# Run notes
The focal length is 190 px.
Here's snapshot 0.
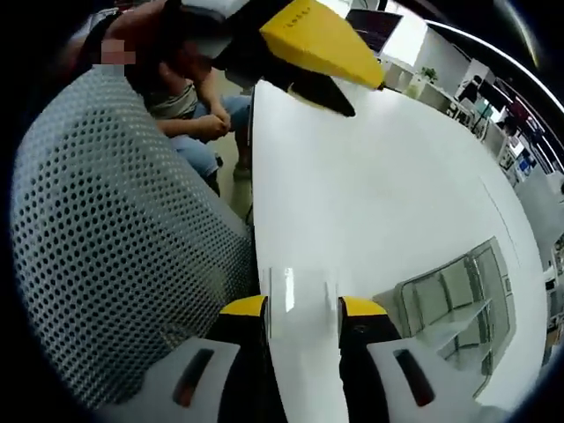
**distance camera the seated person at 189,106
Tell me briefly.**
About 50.0cm from the camera.

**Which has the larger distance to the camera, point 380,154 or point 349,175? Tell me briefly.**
That would be point 380,154.

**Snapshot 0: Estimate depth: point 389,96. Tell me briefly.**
Depth: 47.9cm.

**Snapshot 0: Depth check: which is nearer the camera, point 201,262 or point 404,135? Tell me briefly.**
Point 201,262.

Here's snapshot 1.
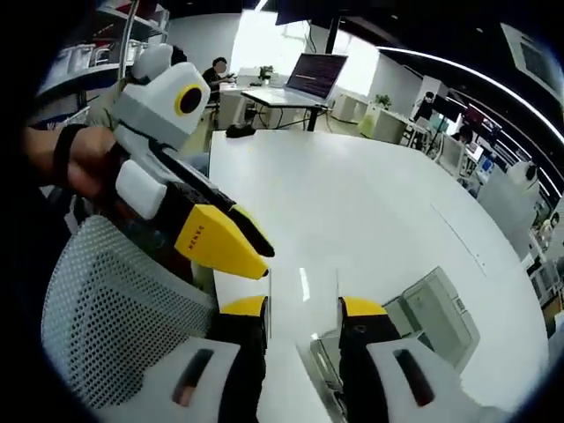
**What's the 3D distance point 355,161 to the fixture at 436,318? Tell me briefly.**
I'd say 48.9cm.

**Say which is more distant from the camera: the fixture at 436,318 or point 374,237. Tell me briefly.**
Point 374,237 is farther.

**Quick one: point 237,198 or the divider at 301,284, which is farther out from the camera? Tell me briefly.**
That would be point 237,198.

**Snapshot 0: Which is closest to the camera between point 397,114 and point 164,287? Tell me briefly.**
Point 164,287 is closer.

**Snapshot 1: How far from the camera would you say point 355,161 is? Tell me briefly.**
Around 55.0cm.

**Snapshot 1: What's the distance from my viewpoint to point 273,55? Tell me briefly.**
Point 273,55 sits about 300.1cm away.

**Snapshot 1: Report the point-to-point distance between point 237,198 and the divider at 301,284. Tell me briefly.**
Straight line: 18.9cm.

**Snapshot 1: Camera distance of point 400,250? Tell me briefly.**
Maybe 30.2cm.

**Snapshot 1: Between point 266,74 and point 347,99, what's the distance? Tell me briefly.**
Just about 255.5cm.

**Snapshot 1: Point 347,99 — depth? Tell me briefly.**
It's about 381.4cm away.

